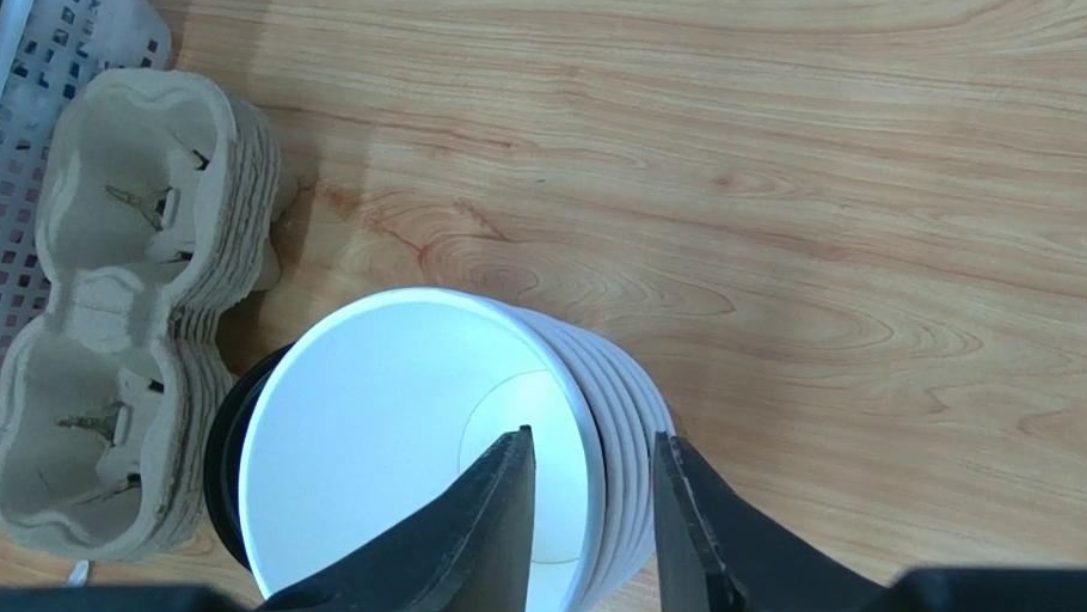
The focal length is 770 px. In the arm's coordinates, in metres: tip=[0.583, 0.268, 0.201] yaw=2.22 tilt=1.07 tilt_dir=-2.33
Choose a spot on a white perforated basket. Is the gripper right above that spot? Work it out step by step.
White perforated basket: at (74, 29)
Where the gripper would land: (605, 456)
Offset right in the picture ~ -0.280 m
Offset up in the picture ~ 0.205 m
Picture right, in the arm's axes = (cos(yaw), sin(yaw)) = (cos(2.22), sin(2.22)) = (-0.605, 0.797)
Picture up, in the arm's axes = (-sin(yaw), cos(yaw)) = (-0.797, -0.605)
Move = offset right * picture right + offset up * picture up = -0.280 * (-0.605, 0.797) + 0.205 * (-0.797, -0.605) = (0.006, -0.347) m
Target = tip + move = (0.583, 0.268) + (0.006, -0.347) = (0.589, -0.079) m
Length of the move = sqrt(0.006**2 + (-0.347)**2) = 0.347 m
Lined up (within 0.02 m)? 0.347 >= 0.02, so no
